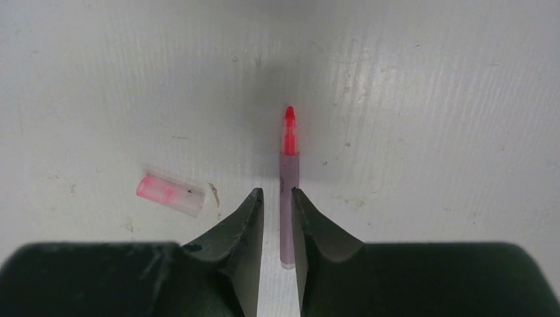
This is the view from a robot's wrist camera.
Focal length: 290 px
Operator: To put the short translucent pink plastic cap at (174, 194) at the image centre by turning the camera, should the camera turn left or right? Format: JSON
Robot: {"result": "left"}
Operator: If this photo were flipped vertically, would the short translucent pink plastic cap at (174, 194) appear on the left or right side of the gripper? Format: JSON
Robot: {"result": "left"}
